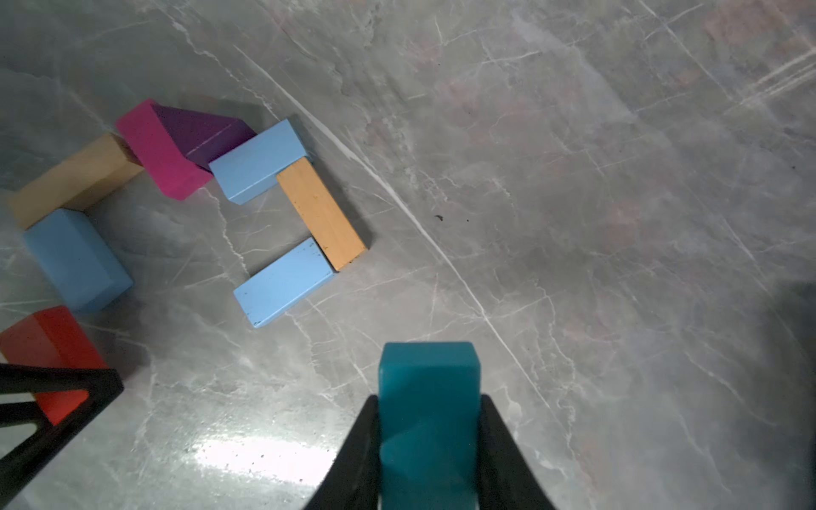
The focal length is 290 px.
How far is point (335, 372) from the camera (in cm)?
20.2
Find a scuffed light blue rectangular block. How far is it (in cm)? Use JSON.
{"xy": [245, 171], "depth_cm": 19.9}
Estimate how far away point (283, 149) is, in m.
0.201
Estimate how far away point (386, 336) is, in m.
0.206
